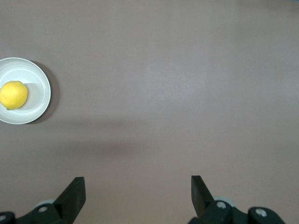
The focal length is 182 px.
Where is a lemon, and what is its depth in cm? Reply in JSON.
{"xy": [12, 94], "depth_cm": 50.2}
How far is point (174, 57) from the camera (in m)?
0.575
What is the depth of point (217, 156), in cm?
59.8
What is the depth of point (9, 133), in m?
0.558
